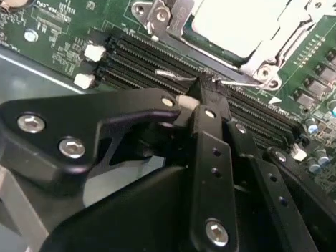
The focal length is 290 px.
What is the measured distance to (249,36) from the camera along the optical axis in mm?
154

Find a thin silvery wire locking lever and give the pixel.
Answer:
(170, 74)

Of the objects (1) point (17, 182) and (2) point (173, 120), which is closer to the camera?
(1) point (17, 182)

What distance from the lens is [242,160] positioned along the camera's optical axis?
102 millimetres

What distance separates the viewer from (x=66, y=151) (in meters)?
0.070

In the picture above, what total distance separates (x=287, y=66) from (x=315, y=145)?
0.070m

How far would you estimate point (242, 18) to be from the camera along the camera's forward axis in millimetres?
148

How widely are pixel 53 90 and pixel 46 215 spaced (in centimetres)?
13.0

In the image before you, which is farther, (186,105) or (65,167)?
(186,105)

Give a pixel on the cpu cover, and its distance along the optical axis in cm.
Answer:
(284,46), 15.7 cm

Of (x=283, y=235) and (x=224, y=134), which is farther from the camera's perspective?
(x=224, y=134)

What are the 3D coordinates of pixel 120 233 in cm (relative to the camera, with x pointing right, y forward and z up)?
(-1.0, 6.2, -2.3)

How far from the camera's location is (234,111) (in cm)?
19.0

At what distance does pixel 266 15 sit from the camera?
0.479 ft

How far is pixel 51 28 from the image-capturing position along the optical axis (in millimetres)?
171

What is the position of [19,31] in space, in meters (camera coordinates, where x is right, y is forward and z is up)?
(-0.089, 0.174, 0.058)

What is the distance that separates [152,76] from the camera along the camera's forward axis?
181 mm

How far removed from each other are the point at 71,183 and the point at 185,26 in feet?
0.384

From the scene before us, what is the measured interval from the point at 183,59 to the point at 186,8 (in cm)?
3.4
